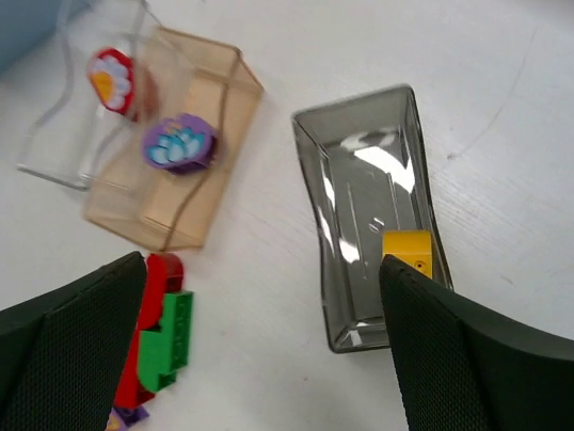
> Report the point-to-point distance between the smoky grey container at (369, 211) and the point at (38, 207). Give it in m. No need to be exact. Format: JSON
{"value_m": 0.33}
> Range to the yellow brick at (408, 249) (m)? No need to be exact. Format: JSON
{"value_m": 0.28}
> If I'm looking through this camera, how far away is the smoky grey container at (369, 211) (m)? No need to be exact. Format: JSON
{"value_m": 0.33}
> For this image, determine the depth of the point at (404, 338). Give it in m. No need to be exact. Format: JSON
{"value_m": 0.12}
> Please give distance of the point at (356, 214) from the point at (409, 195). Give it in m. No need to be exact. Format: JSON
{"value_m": 0.04}
